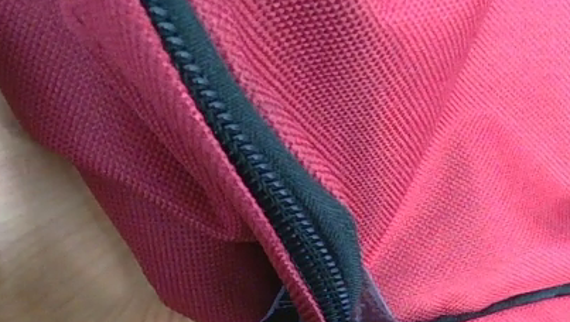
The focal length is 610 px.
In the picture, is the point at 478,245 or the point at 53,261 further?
the point at 478,245

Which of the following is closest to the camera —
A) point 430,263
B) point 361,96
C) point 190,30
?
point 190,30

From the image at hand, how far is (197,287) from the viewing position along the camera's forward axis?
0.127 metres

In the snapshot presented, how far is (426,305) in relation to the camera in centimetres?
15.8

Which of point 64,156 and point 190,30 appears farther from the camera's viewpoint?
point 64,156

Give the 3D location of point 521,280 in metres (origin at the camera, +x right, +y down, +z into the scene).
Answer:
(0.066, 0.034, 0.165)

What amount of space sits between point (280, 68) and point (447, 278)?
8.1cm

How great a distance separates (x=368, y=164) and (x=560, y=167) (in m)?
0.074

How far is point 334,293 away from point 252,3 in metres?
0.051

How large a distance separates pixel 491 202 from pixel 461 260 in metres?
0.017

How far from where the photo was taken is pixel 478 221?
0.158 metres

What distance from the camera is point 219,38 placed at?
0.103 m

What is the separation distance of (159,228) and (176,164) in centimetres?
1.6

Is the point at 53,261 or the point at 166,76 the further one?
the point at 53,261

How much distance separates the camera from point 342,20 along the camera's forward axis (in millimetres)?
107

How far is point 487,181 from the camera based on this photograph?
0.514 ft

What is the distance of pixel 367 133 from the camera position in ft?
0.393

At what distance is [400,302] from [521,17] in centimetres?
7.8

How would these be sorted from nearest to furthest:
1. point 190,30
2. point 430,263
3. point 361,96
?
1. point 190,30
2. point 361,96
3. point 430,263

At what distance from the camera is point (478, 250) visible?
0.159 metres

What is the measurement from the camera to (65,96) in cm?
11.6

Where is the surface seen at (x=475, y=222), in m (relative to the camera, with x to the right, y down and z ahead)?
(0.050, 0.016, 0.157)

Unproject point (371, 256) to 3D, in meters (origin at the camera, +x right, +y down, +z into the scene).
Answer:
(0.021, 0.023, 0.143)
